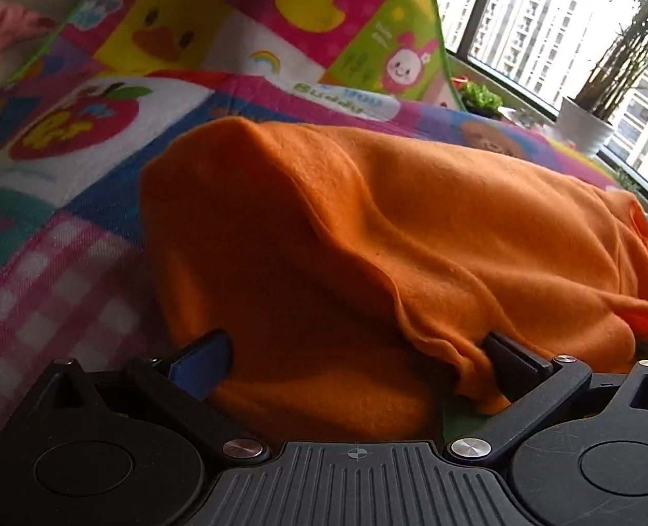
Operator: How far apart, point to point, are the surface at (282, 243) and the surface at (644, 187)? Roughly is fine.
Robot: 217 centimeters.
Operator: How far into the scene is the surface at (644, 187), counting from the camera? Roughly is fine.
Robot: 147 centimeters.
Operator: From the camera's point of view, how much farther is the surface at (518, 195) than the surface at (183, 163)? Roughly is fine.
Robot: 3 centimeters.
